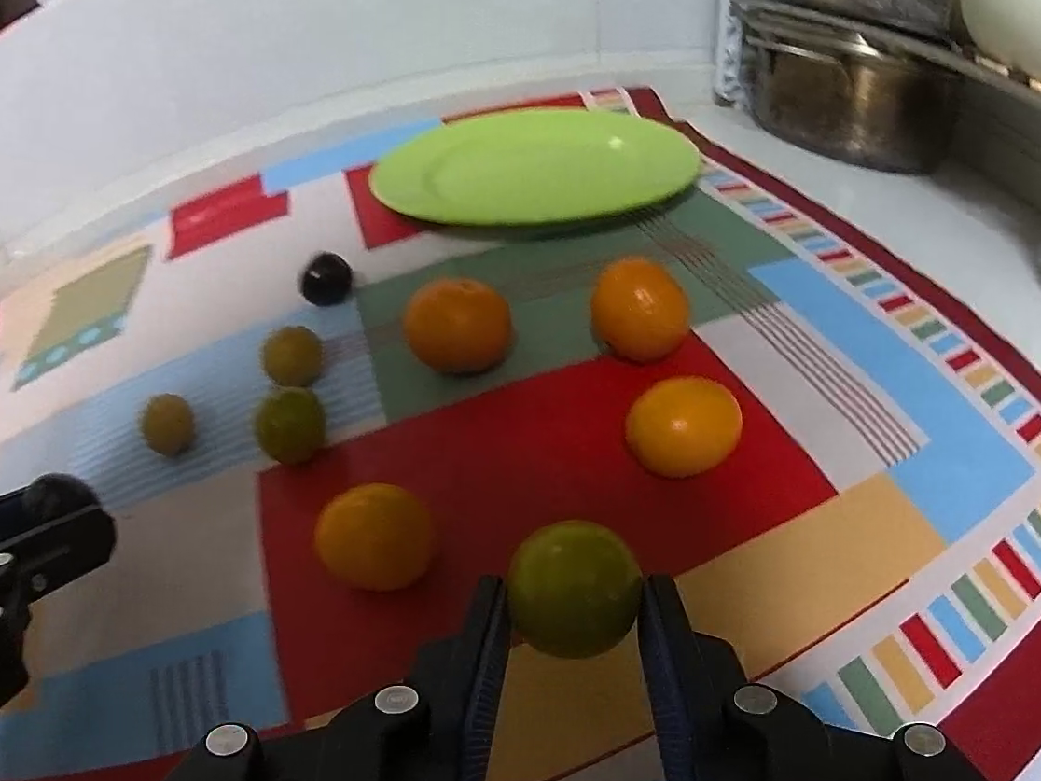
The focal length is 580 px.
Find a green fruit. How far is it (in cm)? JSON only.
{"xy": [573, 579], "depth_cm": 10.7}
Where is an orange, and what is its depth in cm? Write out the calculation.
Location: (640, 310)
Opposite edges: (601, 273), (676, 347)
Size in the image = sqrt((676 - 601)^2 + (347 - 273)^2) = 105 px
Real size: about 4.1 cm
Distance = focal length * real size / size in the image = 580 * 4.1 / 105 = 22.6 cm
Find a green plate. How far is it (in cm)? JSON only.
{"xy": [510, 167], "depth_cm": 37.4}
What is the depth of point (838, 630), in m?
0.150
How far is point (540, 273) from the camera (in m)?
0.280
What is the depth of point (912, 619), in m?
0.149
